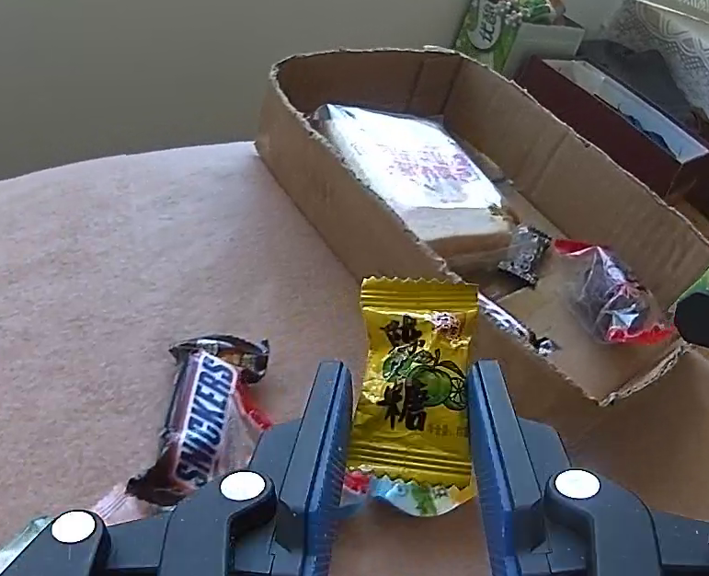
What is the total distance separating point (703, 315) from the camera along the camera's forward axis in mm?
161

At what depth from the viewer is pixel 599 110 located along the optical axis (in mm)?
761

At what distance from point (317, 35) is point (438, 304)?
28.53 inches

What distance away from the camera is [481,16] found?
830 mm

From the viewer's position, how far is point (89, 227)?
0.887 feet

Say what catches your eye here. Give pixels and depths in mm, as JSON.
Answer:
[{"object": "yellow candy", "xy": [417, 385], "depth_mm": 122}]

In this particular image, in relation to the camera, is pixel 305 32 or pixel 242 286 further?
pixel 305 32

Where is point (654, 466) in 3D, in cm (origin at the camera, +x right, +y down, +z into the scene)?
(14.5, 9.2, 24.2)

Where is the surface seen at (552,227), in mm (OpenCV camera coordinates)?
(132, -39, 362)

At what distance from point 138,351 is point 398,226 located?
0.123 meters

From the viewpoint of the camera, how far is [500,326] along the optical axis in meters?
0.201

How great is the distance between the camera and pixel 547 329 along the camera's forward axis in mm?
286

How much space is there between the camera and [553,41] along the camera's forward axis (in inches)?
33.36

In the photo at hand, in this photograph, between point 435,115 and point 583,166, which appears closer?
point 583,166

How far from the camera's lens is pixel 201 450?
190mm

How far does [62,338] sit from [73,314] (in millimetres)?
14

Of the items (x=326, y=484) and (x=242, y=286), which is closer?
(x=326, y=484)

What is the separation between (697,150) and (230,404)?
905mm
